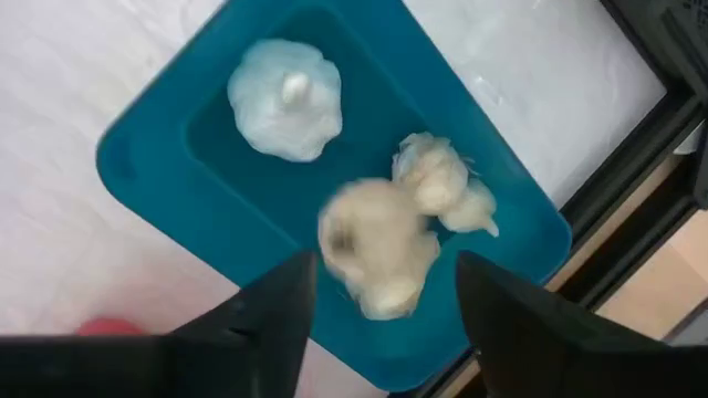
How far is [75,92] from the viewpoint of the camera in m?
0.177

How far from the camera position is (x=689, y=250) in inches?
10.68

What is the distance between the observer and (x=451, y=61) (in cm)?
19.8

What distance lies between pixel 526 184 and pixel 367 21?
0.114 m

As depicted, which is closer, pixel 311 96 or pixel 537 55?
pixel 311 96

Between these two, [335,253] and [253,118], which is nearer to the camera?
[253,118]

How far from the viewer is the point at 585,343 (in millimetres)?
57

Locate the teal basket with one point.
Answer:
(144, 166)

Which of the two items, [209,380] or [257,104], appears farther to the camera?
[257,104]

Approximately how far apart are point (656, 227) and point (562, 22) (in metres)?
0.149

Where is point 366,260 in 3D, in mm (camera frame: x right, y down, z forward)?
(6, 31, 184)

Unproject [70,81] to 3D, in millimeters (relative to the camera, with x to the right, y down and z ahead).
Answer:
(-141, -59, 175)

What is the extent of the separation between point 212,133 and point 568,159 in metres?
0.217

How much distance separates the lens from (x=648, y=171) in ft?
0.730

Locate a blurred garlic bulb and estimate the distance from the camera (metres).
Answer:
(376,253), 0.183 metres

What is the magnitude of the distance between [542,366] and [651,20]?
0.219m

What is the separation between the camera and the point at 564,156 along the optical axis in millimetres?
229

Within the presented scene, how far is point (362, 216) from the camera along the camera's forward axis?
0.179 metres

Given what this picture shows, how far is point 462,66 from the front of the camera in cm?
20.0
